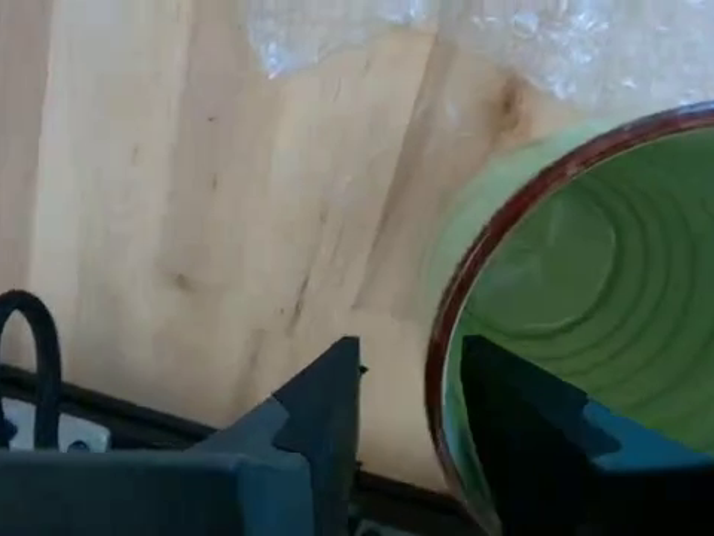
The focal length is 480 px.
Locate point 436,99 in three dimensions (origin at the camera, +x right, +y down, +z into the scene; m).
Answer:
(0.028, -0.060, 0.171)

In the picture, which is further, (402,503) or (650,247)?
(402,503)

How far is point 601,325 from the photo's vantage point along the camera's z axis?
0.538 feet

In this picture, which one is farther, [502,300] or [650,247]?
[502,300]

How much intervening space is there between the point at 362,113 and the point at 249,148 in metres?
0.044

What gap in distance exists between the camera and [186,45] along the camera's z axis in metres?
0.172

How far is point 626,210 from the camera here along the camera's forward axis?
0.511 ft

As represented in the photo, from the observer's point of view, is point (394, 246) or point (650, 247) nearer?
point (650, 247)

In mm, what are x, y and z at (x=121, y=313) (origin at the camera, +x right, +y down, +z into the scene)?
(-100, 19, 203)

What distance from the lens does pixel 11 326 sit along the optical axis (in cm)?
20.8

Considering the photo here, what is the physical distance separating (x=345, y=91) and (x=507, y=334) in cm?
10.7

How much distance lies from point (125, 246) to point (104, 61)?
0.229 feet

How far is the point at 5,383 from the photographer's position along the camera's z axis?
0.676 ft

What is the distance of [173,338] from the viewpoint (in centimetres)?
20.4

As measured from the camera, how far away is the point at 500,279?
0.583 feet

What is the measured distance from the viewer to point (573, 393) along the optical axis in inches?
2.83

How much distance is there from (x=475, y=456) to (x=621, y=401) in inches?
2.77

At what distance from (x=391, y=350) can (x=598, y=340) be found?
7.7 centimetres

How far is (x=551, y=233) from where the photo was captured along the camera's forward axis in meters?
0.169

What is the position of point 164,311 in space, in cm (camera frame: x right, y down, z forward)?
(-8.1, 1.9, 20.1)

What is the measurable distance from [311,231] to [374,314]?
42 millimetres
